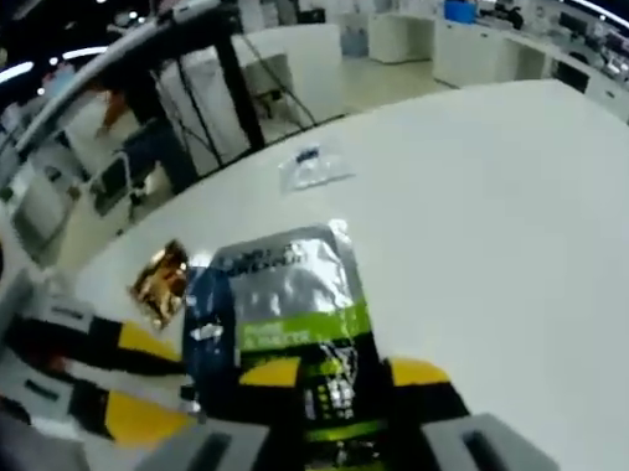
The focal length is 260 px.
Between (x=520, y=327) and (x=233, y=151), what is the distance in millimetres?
1716

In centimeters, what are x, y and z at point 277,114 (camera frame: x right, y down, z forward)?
(-30.8, -93.6, 185.4)

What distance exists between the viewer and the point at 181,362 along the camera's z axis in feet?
0.426

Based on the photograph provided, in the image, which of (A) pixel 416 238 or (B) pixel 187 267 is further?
(B) pixel 187 267

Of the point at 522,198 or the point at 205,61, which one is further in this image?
the point at 205,61

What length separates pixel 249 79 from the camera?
1.593m

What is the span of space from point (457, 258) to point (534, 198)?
10.6 centimetres

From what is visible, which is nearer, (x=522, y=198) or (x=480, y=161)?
(x=522, y=198)

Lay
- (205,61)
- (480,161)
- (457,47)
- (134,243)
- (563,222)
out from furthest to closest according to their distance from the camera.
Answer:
1. (457,47)
2. (205,61)
3. (134,243)
4. (480,161)
5. (563,222)

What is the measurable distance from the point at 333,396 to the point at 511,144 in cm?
29.0

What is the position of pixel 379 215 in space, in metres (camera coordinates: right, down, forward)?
(0.045, -0.015, 0.179)

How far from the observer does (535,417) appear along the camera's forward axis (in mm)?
71

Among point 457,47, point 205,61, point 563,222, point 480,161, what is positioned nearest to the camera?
point 563,222

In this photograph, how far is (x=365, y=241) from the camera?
167 millimetres

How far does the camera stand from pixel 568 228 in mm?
133

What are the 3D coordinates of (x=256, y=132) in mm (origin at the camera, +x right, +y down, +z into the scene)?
(-127, -218, 512)

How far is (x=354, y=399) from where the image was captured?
105 mm

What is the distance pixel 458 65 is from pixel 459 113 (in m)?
2.390

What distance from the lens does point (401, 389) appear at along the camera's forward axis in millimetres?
71

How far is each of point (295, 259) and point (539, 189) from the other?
218 mm

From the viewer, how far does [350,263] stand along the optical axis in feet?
0.517

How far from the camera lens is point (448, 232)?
15.8 cm

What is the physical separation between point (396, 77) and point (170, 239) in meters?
2.871
